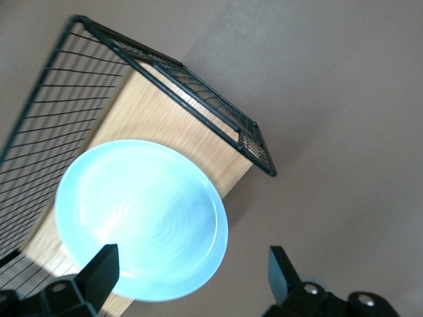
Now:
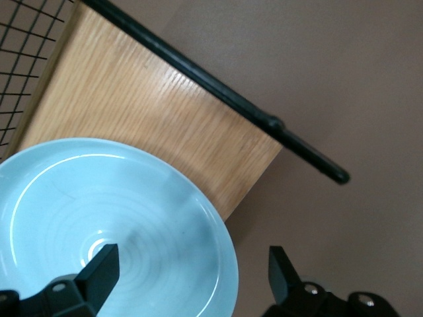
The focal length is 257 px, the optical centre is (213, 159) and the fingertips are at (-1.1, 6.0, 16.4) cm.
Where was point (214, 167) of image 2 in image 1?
[217, 163]
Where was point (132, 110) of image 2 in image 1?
[166, 123]
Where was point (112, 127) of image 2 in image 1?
[153, 132]
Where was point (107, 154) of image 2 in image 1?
[149, 150]
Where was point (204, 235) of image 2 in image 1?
[208, 208]
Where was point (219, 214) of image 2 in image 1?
[219, 194]
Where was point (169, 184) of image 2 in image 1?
[187, 172]
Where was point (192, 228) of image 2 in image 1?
[200, 203]
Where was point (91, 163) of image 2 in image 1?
[138, 155]
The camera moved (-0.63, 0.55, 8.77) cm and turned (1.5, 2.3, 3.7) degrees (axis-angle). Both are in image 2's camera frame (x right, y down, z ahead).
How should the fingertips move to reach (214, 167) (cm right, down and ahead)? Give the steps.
Same point in image 1: (217, 163)
Lens distortion: small
Corrected for the turn = (217, 163) rotated by (-1.5, -2.3, -3.7) degrees = (207, 170)
Disparity in x = 207 - 214 = -7 px, too small to triangulate
Depth ≈ 16.5 cm
Right of the camera = (x - centre x) × depth / focal length = (214 - 213) × 16.5 / 257 = 0.1 cm
Down from the camera = (y - centre y) × depth / focal length = (167 - 159) × 16.5 / 257 = 0.5 cm
From the fingertips = (right, down, depth) - fingertips = (0.1, 0.5, 16.5) - (-1.1, 6.0, 16.4) = (1.2, -5.5, 0.1) cm
Would the fingertips close on that exact spot? no
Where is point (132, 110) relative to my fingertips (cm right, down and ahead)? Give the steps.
Same point in image 1: (166, 123)
Lens distortion: small
Corrected for the turn = (166, 123) rotated by (-1.5, -2.3, -3.7) degrees = (153, 133)
Disparity in y = 133 - 110 = 23 px
Pixels from centre = 133 - 159 = -26 px
Depth = (focal length × move down - pixels from centre × move ahead) / disparity = (257 × 0.55 - (-26) × 8.77) / 23 = (141.35 - (-228.02)) / 23 = 369.37 / 23 = 16.1 cm
Right of the camera = (x - centre x) × depth / focal length = (132 - 213) × 16.1 / 257 = -5.1 cm
Down from the camera = (y - centre y) × depth / focal length = (110 - 159) × 16.1 / 257 = -3.1 cm
From the fingertips = (right, down, depth) - fingertips = (-5.1, -3.1, 16.1) - (-1.1, 6.0, 16.4) = (-4.0, -9.1, -0.3) cm
Would the fingertips close on that exact spot? no
